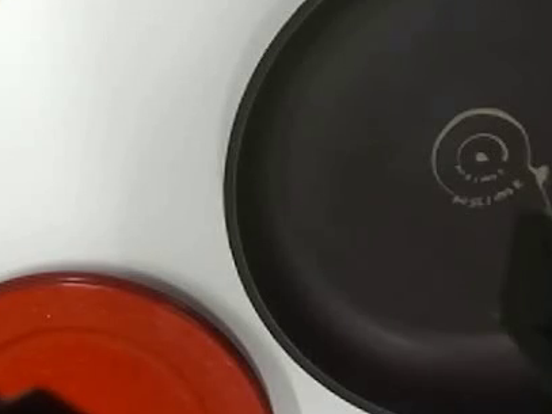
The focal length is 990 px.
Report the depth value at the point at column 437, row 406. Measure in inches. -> roughly 25.6 inches
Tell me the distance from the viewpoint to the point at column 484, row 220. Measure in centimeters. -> roughly 66.1 centimeters
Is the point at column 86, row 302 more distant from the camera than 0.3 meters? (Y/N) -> Y
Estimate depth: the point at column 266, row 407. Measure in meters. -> roughly 0.662 meters
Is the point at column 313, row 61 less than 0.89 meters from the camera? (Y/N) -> Y
